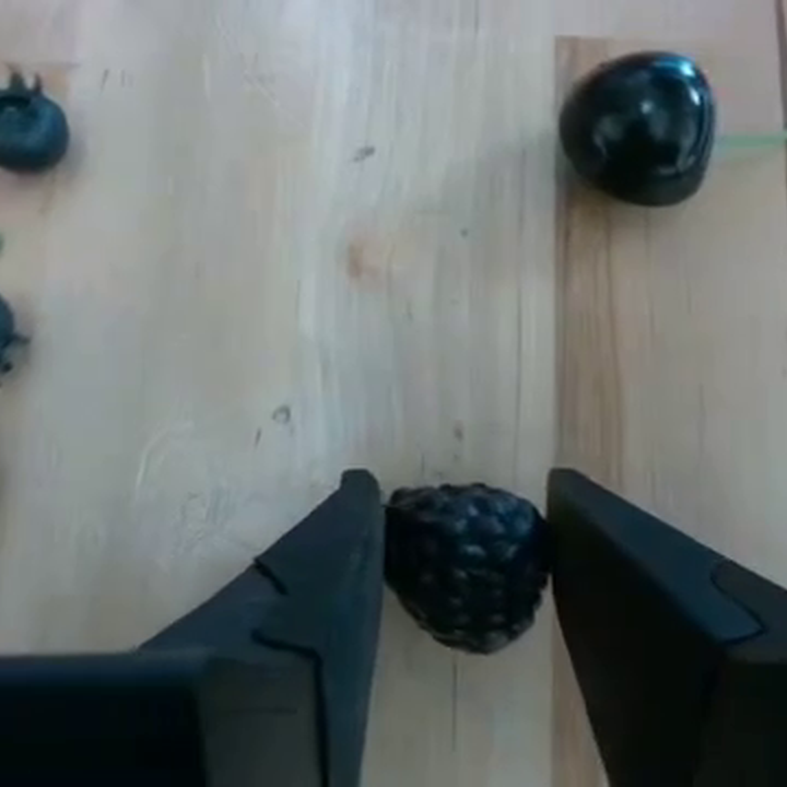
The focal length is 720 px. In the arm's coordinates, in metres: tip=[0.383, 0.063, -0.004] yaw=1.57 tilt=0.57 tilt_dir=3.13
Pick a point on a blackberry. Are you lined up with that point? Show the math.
Blackberry: at (466, 562)
Where the gripper would land: (480, 512)
Error right in the picture ≈ -0.003 m
Error up in the picture ≈ -0.007 m
Picture right, in the arm's axes = (cos(yaw), sin(yaw)) = (cos(1.57), sin(1.57)) = (0.001, 1.000)
Picture up, in the arm's axes = (-sin(yaw), cos(yaw)) = (-1.000, 0.001)
Move = error right × picture right + error up × picture up = -0.003 × (0.001, 1.000) + (-0.007) × (-1.000, 0.001) = (0.007, -0.003) m
Goal = tip + move = (0.383, 0.063) + (0.007, -0.003) = (0.390, 0.060) m
Length of the move = √(0.007² + (-0.003)²) = 0.008 m
Lined up (within 0.02 m)? 0.008 < 0.02, so yes
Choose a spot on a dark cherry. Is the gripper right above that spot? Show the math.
Dark cherry: at (639, 127)
Where the gripper would land: (480, 512)
Error right in the picture ≈ 0.025 m
Error up in the picture ≈ 0.058 m
Picture right, in the arm's axes = (cos(yaw), sin(yaw)) = (cos(1.57), sin(1.57)) = (0.001, 1.000)
Picture up, in the arm's axes = (-sin(yaw), cos(yaw)) = (-1.000, 0.001)
Move = error right × picture right + error up × picture up = 0.025 × (0.001, 1.000) + 0.058 × (-1.000, 0.001) = (-0.058, 0.025) m
Goal = tip + move = (0.383, 0.063) + (-0.058, 0.025) = (0.325, 0.088) m
Length of the move = √((-0.058)² + 0.025²) = 0.063 m
Lined up (within 0.02 m)? 0.063 ≥ 0.02, so no
